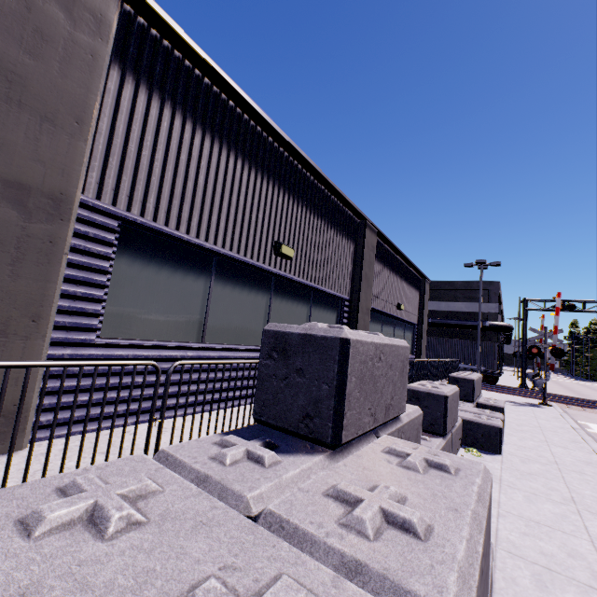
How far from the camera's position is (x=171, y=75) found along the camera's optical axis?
404 centimetres

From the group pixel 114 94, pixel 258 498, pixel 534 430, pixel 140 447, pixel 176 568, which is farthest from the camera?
pixel 534 430

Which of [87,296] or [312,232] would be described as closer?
[87,296]

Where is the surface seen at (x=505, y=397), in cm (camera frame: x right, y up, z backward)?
(1460, -702, -2109)

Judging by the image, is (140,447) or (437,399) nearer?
(140,447)

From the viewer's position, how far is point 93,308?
3.35 meters

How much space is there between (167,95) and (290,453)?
4597mm

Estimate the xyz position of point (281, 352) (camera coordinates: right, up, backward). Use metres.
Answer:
(-0.16, -0.51, -2.83)

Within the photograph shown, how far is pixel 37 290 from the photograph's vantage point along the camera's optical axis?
9.14 feet

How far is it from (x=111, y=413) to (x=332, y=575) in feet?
10.9

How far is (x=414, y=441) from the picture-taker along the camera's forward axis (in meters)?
4.35

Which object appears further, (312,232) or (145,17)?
(312,232)

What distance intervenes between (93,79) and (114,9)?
892mm

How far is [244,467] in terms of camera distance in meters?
1.98

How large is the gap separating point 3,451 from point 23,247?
181cm

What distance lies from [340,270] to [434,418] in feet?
13.9

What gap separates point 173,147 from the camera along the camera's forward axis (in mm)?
4098

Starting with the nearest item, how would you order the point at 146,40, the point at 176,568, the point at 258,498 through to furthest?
the point at 176,568 < the point at 258,498 < the point at 146,40

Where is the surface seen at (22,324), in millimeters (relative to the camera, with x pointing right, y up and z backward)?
(-2500, -233, -2707)

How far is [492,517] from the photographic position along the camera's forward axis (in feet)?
17.0

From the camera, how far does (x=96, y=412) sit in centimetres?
340

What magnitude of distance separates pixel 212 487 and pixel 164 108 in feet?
14.6

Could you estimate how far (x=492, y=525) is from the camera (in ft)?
16.2
